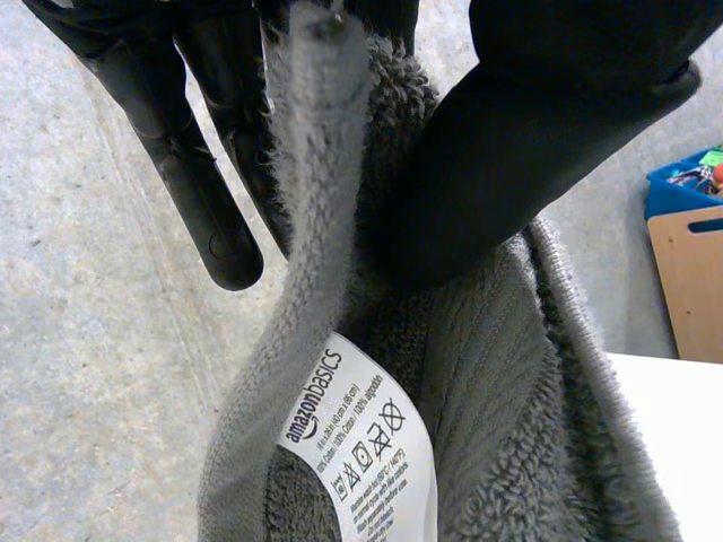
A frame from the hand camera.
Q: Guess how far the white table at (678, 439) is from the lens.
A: 53.5 centimeters
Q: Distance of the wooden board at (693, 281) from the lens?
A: 122.2 centimeters
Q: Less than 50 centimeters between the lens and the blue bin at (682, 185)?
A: no
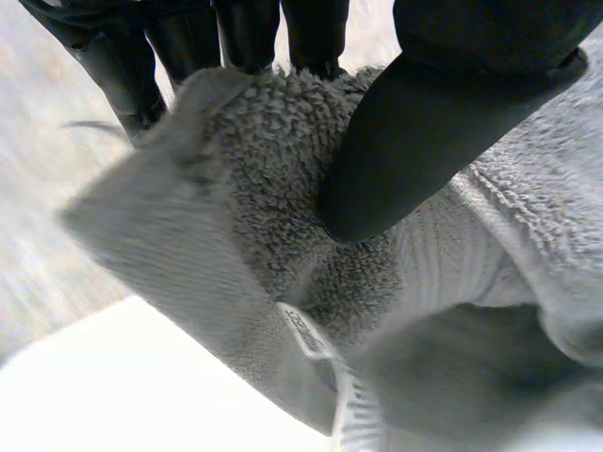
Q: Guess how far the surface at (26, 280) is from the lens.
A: 62.1 centimeters
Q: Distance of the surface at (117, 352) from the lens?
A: 54.1 centimeters
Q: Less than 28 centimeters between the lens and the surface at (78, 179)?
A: no
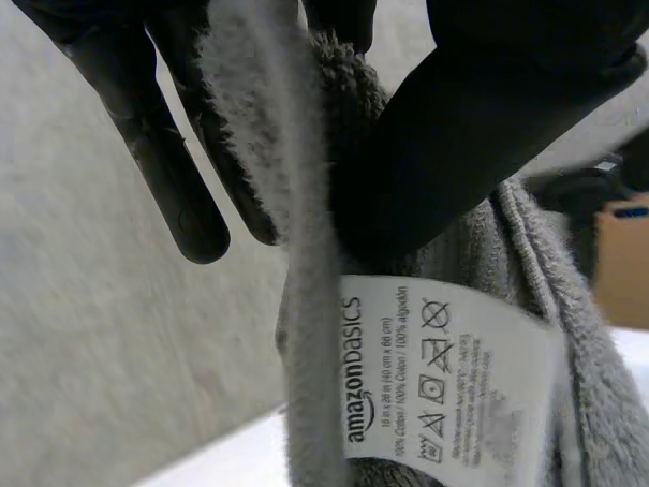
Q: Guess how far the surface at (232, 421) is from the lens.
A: 72.2 centimeters
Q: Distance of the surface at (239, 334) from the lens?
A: 73.7 centimeters
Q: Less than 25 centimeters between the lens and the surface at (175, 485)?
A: no
